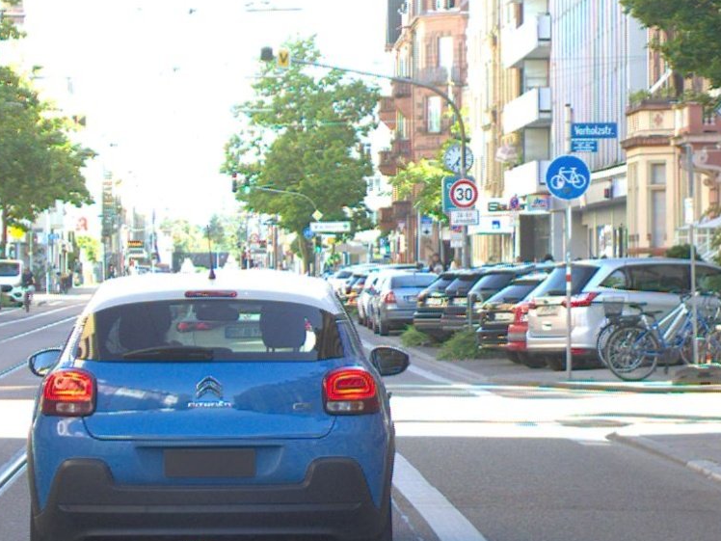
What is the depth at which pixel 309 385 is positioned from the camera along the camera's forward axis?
48.1 ft

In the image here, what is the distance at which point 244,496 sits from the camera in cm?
1449

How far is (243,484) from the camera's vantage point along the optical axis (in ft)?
47.6

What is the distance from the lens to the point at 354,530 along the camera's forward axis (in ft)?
47.7

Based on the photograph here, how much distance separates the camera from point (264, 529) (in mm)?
14490

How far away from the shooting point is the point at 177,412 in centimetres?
1463

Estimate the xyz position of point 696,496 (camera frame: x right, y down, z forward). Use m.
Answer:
(2.24, 1.49, 22.07)

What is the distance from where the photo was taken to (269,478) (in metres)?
14.5

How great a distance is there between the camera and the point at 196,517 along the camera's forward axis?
47.5ft

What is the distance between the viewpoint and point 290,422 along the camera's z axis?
14599mm
